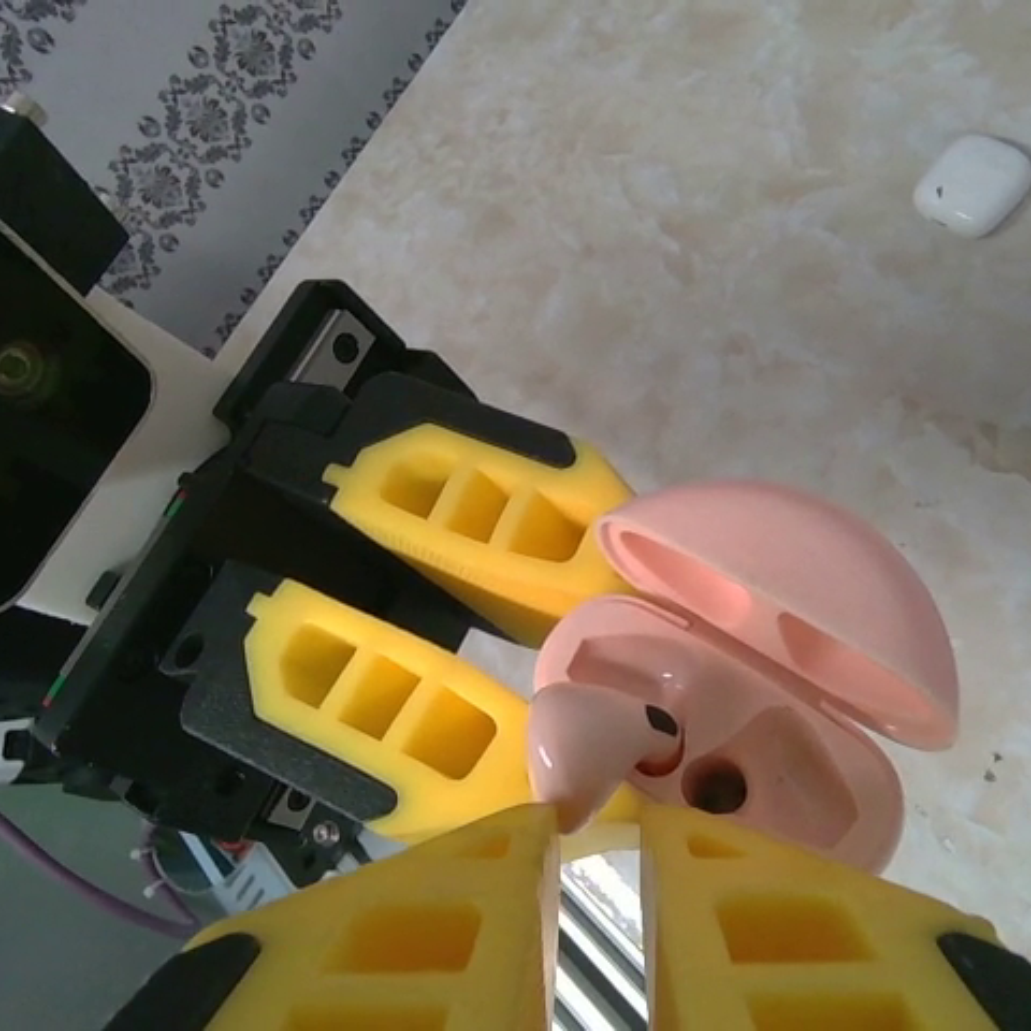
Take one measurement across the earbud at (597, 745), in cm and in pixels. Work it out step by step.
Physical size ≈ 1.3 cm
Opposite edges: (559, 683), (619, 780)
Size in the image = sqrt((619 - 559)^2 + (780 - 683)^2) = 114 px
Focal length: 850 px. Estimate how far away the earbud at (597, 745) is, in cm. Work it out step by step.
Distance = focal length * physical size / size in the image = 850 * 1.3 / 114 = 9.7 cm
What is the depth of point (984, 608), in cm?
35.3
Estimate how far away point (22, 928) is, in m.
0.515
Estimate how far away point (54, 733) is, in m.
0.126
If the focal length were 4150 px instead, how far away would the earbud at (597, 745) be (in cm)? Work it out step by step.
Distance = focal length * physical size / size in the image = 4150 * 1.3 / 114 = 47.3 cm
